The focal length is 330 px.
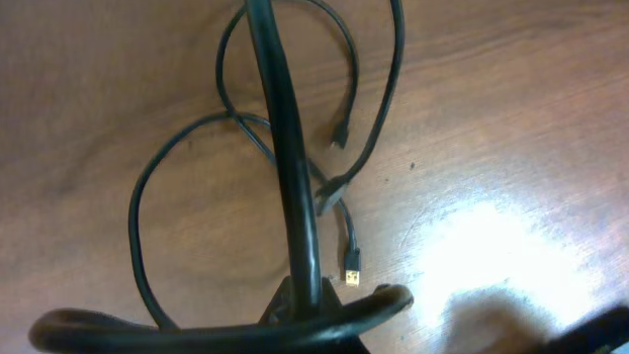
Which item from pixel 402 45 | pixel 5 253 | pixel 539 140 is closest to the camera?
pixel 5 253

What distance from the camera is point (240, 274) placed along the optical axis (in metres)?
0.285

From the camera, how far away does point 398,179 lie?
317mm

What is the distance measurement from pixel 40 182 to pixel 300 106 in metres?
0.223

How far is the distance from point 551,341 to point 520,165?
0.611 ft

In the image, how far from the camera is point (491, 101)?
342 millimetres

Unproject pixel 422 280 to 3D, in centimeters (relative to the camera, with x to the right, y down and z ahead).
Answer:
(10.4, 10.0, 31.6)

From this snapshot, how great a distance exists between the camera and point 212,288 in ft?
0.917

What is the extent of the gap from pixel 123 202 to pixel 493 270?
0.354 meters

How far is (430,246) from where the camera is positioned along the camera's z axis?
31.9 cm

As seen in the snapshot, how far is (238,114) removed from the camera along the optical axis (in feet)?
0.958

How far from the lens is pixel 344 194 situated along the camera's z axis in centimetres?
30.6

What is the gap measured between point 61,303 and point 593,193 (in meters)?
0.525

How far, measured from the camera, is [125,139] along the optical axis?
0.898ft

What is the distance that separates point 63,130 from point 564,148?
486mm

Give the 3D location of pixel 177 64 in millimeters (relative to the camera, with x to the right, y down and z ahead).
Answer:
(-120, -99, 286)

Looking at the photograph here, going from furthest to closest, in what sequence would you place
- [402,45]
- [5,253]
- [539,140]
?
[539,140] → [402,45] → [5,253]

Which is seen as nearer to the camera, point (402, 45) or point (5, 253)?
point (5, 253)

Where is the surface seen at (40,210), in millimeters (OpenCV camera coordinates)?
(-219, 27, 259)

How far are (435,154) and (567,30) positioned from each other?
0.719ft

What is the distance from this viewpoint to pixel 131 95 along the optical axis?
27.7 cm

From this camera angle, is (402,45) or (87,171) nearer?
(87,171)

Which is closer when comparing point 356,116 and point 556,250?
point 356,116
